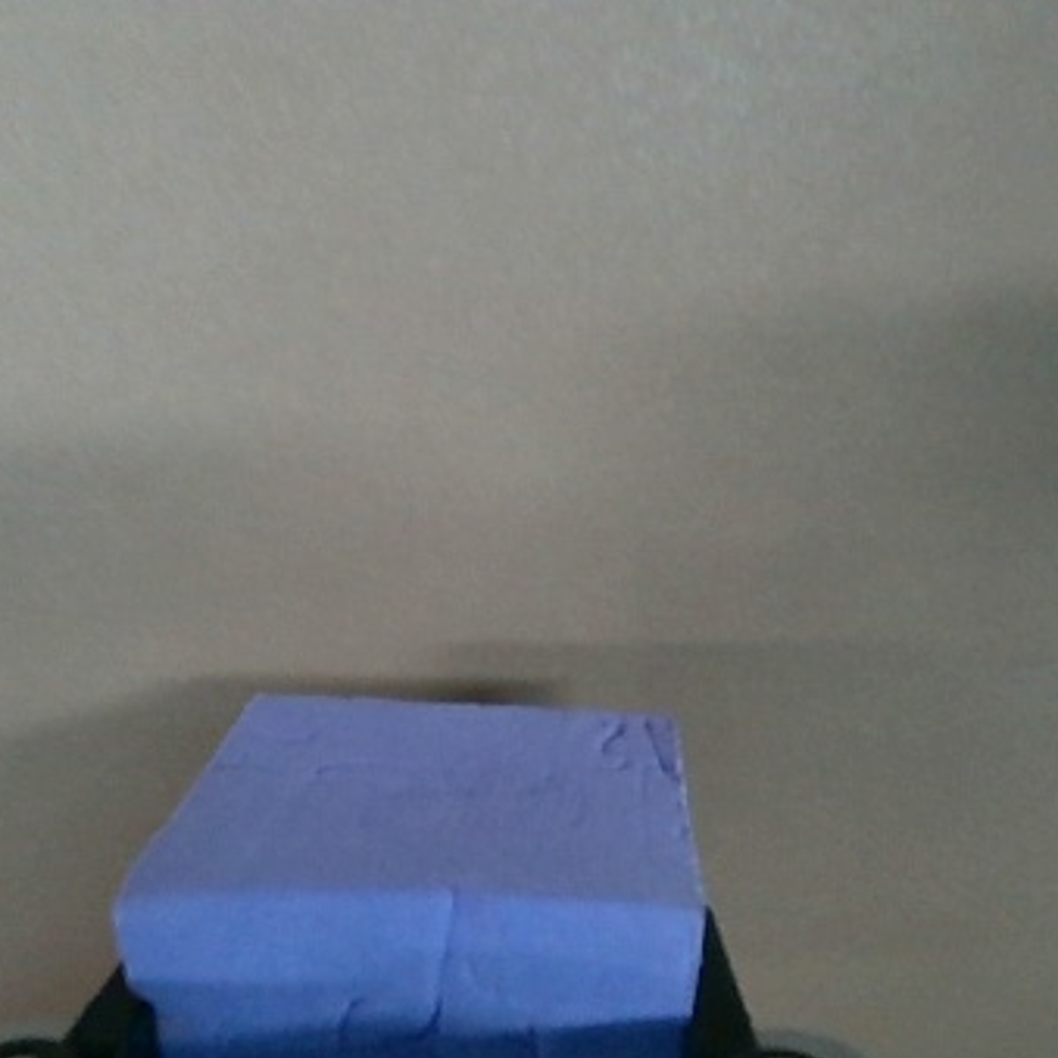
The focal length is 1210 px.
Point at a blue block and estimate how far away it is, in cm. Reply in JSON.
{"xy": [410, 931], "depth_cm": 12.6}
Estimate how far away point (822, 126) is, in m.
0.200
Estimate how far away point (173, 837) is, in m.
0.137
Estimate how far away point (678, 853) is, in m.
0.136
